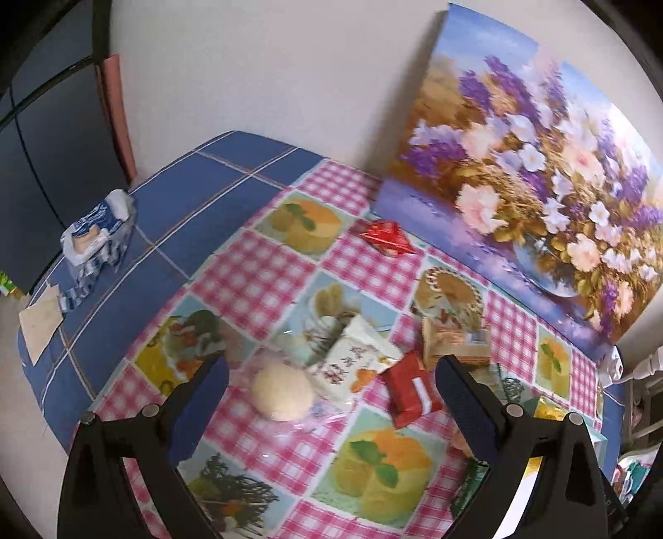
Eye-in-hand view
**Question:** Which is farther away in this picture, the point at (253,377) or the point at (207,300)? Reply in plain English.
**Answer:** Between the point at (253,377) and the point at (207,300), the greater distance from the camera belongs to the point at (207,300).

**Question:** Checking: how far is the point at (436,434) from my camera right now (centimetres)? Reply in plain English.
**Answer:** From where the picture was taken, the point at (436,434) is about 23.2 centimetres away.

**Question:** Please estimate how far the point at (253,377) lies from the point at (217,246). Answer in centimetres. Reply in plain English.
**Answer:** The estimated distance from the point at (217,246) to the point at (253,377) is 19.1 centimetres.

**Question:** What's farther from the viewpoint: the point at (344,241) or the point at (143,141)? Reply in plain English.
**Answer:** Comparing how far the point at (344,241) and the point at (143,141) are from the camera, the farther is the point at (143,141).

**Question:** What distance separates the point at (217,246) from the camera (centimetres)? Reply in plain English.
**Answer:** The z-distance from the camera to the point at (217,246) is 33.3 centimetres.

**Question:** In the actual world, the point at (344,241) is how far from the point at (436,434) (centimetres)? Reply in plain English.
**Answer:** The distance of the point at (344,241) from the point at (436,434) is about 28.3 centimetres.

